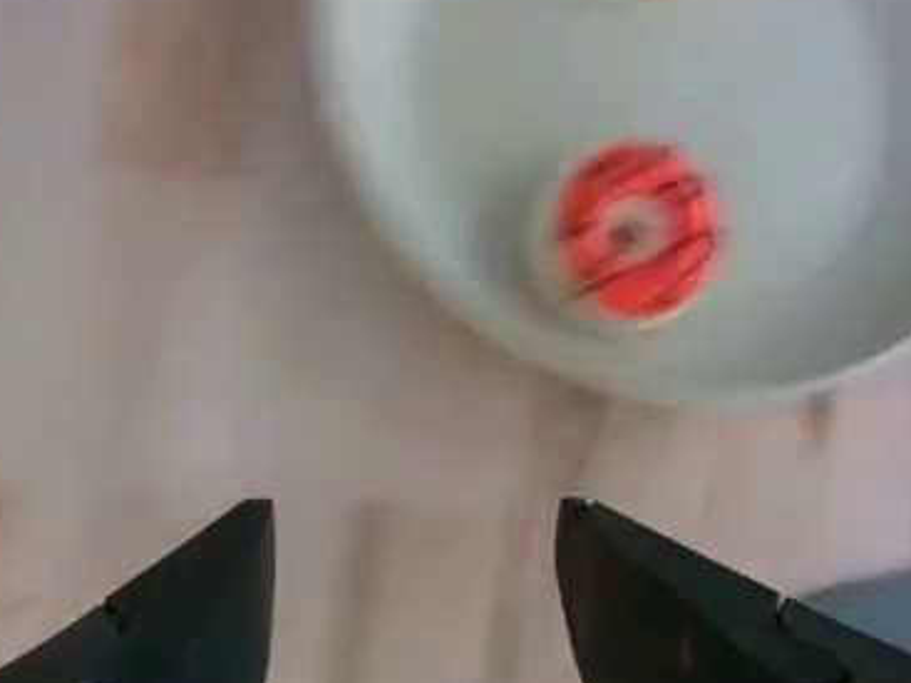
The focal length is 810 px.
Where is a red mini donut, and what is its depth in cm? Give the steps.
Location: (634, 212)
Edges: (635, 142), (635, 321)
Size in the image = 321 − 142 = 179 px
Physical size ≈ 4.6 cm
Depth = focal length × physical size / size in the image = 810 × 4.6 / 179 = 20.8 cm
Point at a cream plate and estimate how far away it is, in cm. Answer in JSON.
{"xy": [842, 78], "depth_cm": 22.1}
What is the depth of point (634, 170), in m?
0.201
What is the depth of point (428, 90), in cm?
20.9
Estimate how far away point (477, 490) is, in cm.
21.4
